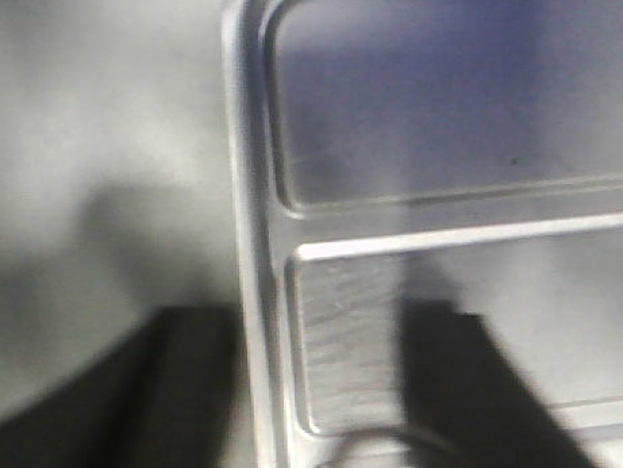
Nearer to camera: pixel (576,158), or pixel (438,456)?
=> Pixel (438,456)
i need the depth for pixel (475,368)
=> About 3.8 inches
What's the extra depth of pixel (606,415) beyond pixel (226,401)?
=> About 1.0 inches
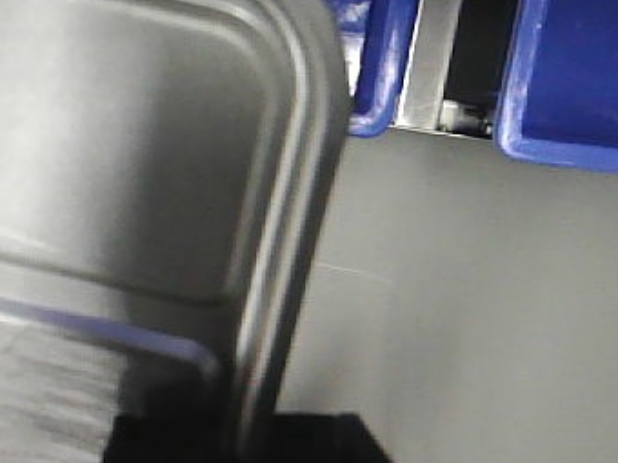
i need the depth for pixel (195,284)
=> About 4.6 inches
